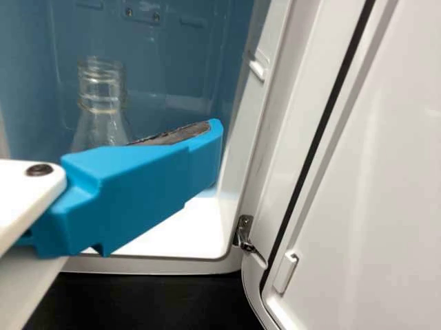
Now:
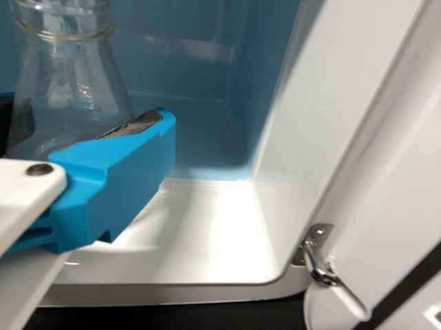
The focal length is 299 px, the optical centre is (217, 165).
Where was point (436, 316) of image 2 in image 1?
[291, 255]
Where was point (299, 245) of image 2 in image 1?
[235, 231]
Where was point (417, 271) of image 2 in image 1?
[280, 231]
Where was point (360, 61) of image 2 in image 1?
[252, 125]
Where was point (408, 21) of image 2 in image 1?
[262, 110]
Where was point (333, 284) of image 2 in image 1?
[252, 251]
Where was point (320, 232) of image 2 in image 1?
[245, 221]
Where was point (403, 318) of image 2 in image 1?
[278, 260]
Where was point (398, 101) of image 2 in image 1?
[267, 144]
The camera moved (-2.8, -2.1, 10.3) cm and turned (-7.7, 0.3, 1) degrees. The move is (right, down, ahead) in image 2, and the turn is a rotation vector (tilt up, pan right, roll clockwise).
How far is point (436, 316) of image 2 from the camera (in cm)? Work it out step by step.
Same point in image 1: (291, 255)
Lens distortion: small
Without the rotation = (291, 255) rotated by (7.7, -0.3, -1) degrees = (288, 211)
Parallax in x = 288 - 436 = -148 px
Pixels from centre = 288 - 217 = 71 px
Depth = (focal length × move right - pixels from centre × move ahead) / parallax = (299 × (-2.8) - 71 × 10.3) / (-148) = (-837.2 - 731.3) / (-148) = -1568.5 / (-148) = 10.6 cm
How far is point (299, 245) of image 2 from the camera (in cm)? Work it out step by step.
Same point in image 1: (235, 231)
Lens distortion: small
Without the rotation = (235, 231) rotated by (7.7, -0.3, -1) degrees = (234, 190)
Parallax in x = 234 - 299 = -65 px
Pixels from centre = 234 - 217 = 17 px
Depth = (focal length × move right - pixels from centre × move ahead) / parallax = (299 × (-2.8) - 17 × 10.3) / (-65) = (-837.2 - 175.1) / (-65) = -1012.3 / (-65) = 15.6 cm
